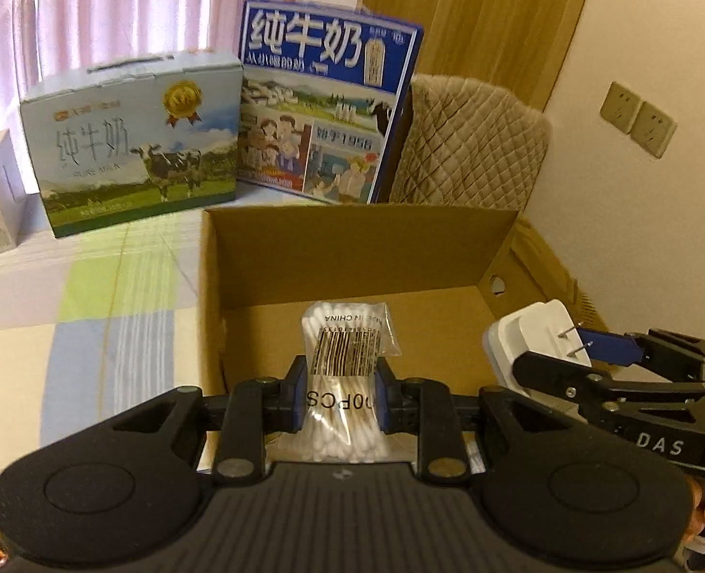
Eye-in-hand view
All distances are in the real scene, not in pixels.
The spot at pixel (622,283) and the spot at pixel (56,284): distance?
950 mm
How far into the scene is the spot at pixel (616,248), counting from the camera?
602 mm
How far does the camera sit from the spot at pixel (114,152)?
336 mm
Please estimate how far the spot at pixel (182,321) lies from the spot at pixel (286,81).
316 mm
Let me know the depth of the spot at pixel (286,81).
401 mm
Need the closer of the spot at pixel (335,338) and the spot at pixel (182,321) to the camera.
The spot at pixel (335,338)
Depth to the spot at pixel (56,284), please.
321 mm
